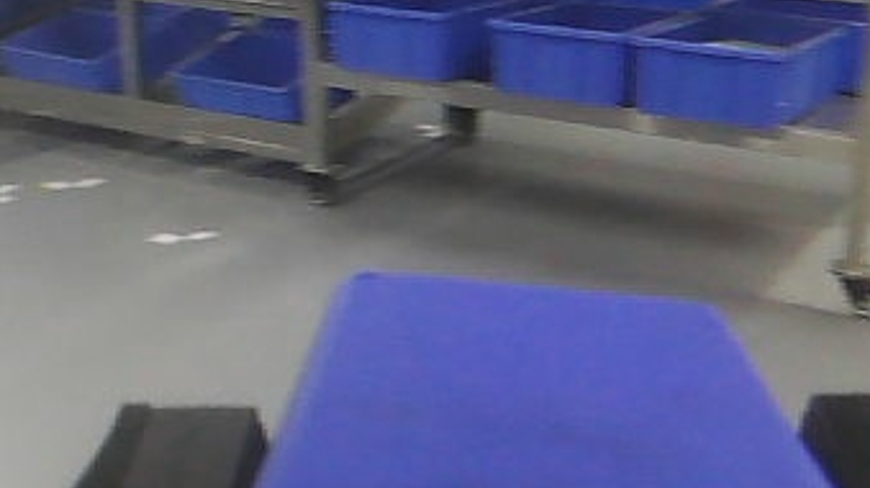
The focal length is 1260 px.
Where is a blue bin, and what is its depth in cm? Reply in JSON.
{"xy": [742, 68], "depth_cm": 243.1}
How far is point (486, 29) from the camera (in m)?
2.889
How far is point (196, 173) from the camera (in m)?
3.382
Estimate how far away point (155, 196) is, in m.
3.208
